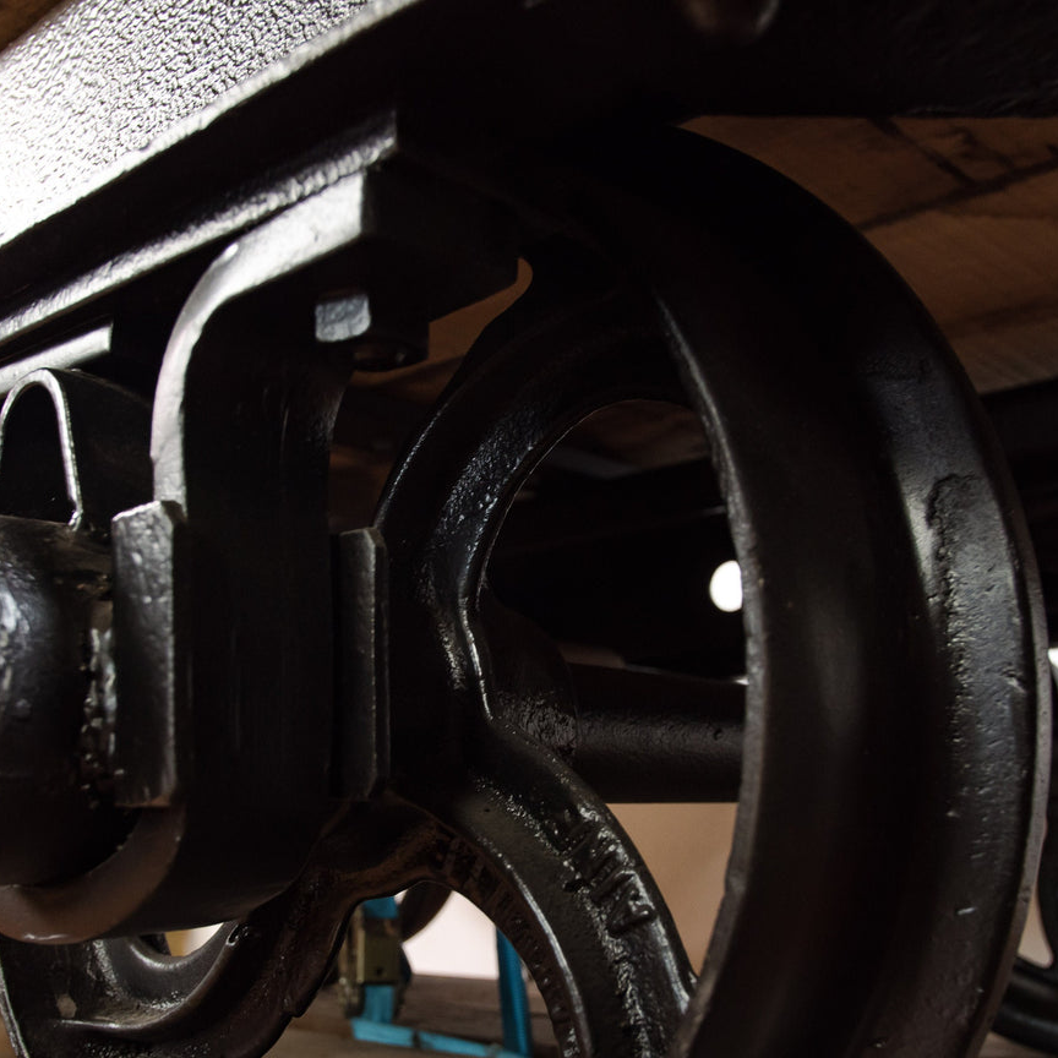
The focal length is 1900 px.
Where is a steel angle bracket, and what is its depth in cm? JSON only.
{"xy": [250, 552], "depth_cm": 57.4}
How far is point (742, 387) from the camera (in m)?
0.546
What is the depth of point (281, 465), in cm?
58.8
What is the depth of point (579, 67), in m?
0.530
